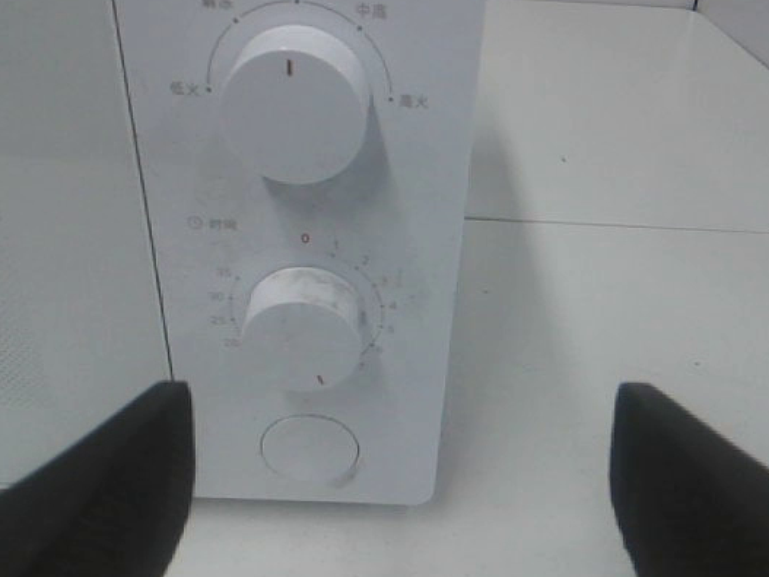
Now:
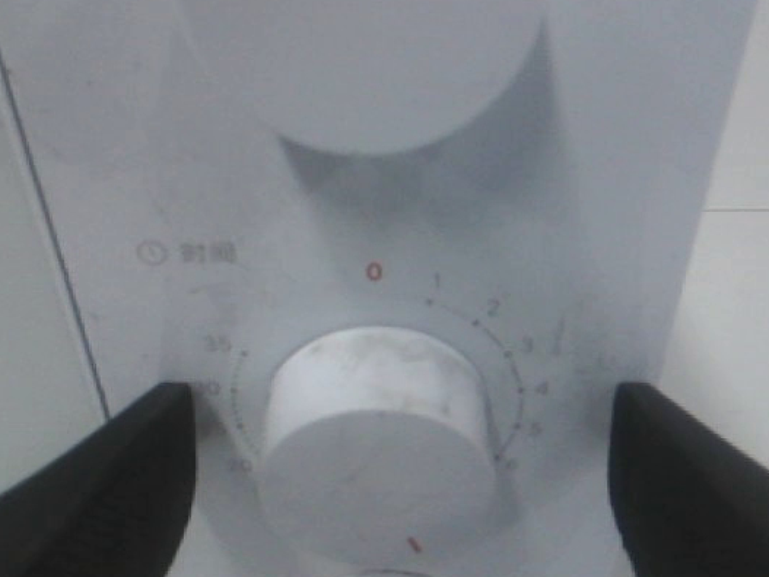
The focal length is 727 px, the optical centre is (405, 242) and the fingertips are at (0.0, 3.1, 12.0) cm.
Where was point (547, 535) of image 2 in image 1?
[401, 394]
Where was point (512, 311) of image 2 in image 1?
[375, 262]
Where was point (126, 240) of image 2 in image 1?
[183, 215]
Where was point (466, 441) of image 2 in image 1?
[344, 322]
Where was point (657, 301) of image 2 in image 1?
[446, 261]
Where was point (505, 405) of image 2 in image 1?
[374, 314]
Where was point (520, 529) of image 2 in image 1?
[386, 389]
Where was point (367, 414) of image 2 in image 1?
[295, 305]
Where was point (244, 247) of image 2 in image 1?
[240, 223]
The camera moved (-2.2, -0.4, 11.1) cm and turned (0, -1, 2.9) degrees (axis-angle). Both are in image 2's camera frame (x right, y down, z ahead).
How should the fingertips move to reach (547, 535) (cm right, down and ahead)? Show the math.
In image 1: (401, 394)
Lens distortion: small
Without the rotation = (401, 394) rotated by (0, 1, -2.9) degrees = (421, 394)
Disparity in y = 394 − 535 = -141 px
Pixels from centre = 394 − 242 = 152 px
Depth = (focal length × move down − pixels from centre × move ahead) / disparity = (727 × (-0.4) − 152 × 11.1) / (-141) = (-290.8 − 1687.2) / (-141) = -1978 / (-141) = 14.0 cm
Right of the camera = (x − centre x) × depth / focal length = (547 − 405) × 14.0 / 727 = 2.7 cm
Down from the camera = (y − centre y) × depth / focal length = (535 − 242) × 14.0 / 727 = 5.6 cm
Offset = (right, down, depth) − fingertips = (2.7, 5.6, 14.0) − (0.0, 3.1, 12.0) = (2.7, 2.5, 2.0) cm
Would closing now pinch that exact spot? no
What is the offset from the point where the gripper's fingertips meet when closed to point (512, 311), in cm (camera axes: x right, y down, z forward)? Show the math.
In image 1: (375, 262)
Lens distortion: small
Without the rotation = (375, 262) rotated by (0, 1, -2.9) degrees = (389, 263)
Disparity in x = 389 − 512 = -123 px
Pixels from centre = 389 − 405 = -16 px
Depth = (focal length × move right − pixels from centre × move ahead) / disparity = (727 × (-2.2) − (-16) × 11.1) / (-123) = (-1599.4 − (-177.6)) / (-123) = -1421.8 / (-123) = 11.6 cm
Right of the camera = (x − centre x) × depth / focal length = (512 − 405) × 11.6 / 727 = 1.7 cm
Down from the camera = (y − centre y) × depth / focal length = (311 − 242) × 11.6 / 727 = 1.1 cm
Offset = (right, down, depth) − fingertips = (1.7, 1.1, 11.6) − (0.0, 3.1, 12.0) = (1.7, -2.0, -0.4) cm
Would closing now pinch that exact spot? no
